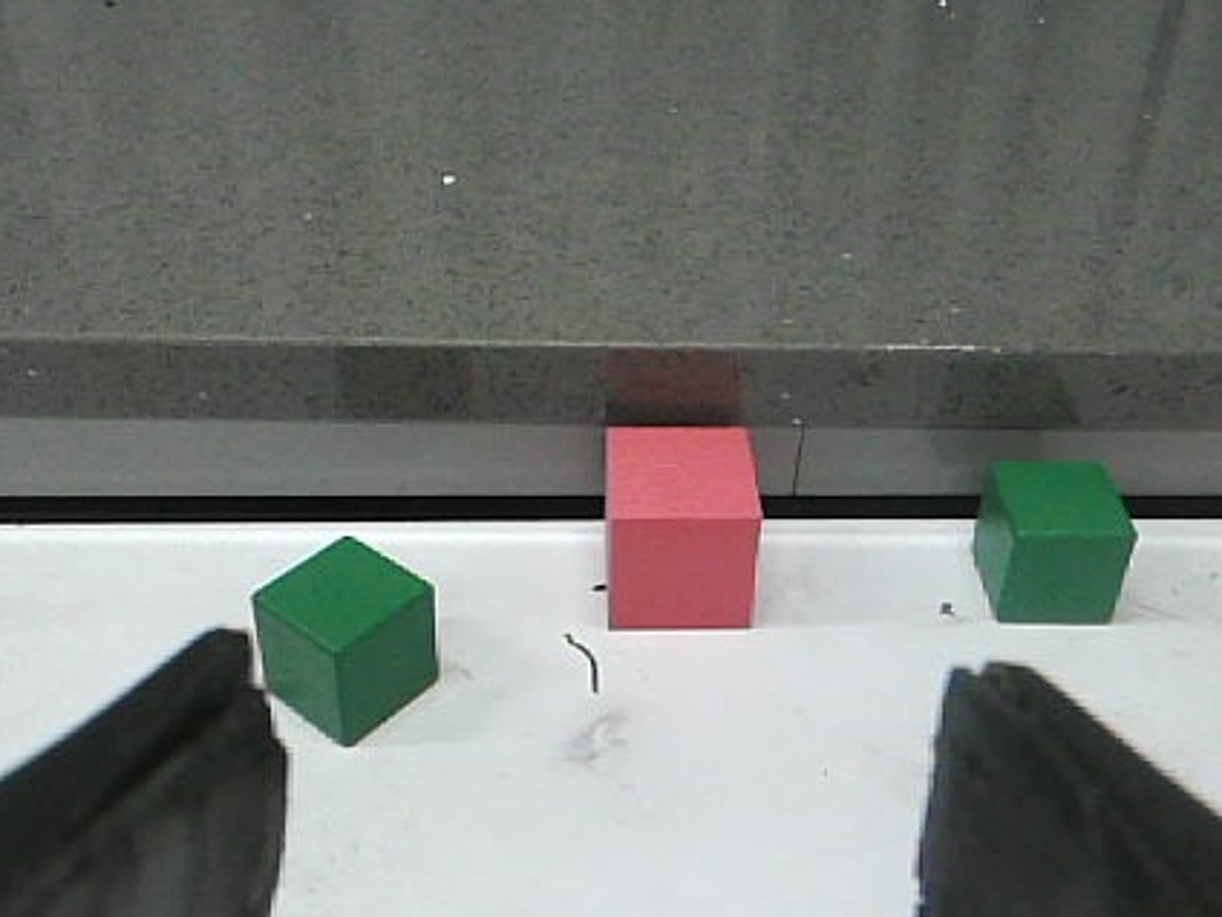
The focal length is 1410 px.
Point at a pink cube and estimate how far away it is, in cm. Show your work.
Pixel: (678, 483)
Edges: (683, 428), (683, 627)
Size in pixels = 627 − 428 = 199 px
True size ≈ 8.1 cm
Depth = focal length × true size ÷ size in pixels = 1410 × 8.1 ÷ 199 = 57.4 cm
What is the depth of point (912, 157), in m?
0.737
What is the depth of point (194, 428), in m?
0.602
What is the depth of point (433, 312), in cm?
59.4
